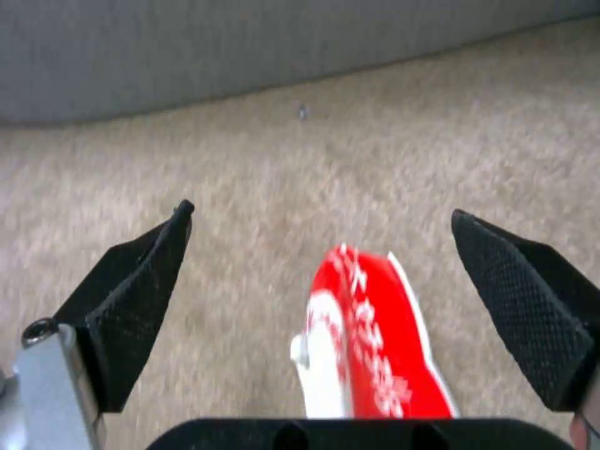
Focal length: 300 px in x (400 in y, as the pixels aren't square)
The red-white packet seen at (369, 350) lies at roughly 5.1 in from the camera.
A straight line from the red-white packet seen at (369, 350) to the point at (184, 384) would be 4.9 in long.
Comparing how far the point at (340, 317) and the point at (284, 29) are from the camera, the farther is the point at (284, 29).
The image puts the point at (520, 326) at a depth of 3.4 in.
